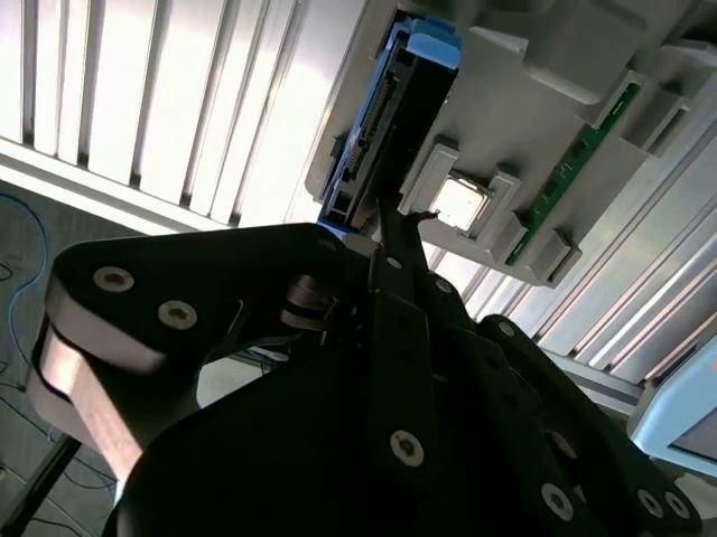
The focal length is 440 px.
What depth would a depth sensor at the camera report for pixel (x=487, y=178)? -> ~0.310 m.
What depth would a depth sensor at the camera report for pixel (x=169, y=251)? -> ~0.087 m.
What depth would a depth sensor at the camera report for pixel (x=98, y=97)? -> ~0.304 m.
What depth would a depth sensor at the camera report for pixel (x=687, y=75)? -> ~0.266 m.
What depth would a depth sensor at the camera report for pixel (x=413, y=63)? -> ~0.140 m.
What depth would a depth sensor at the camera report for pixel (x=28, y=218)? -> ~1.328 m.
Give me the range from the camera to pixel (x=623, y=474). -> ~0.084 m.
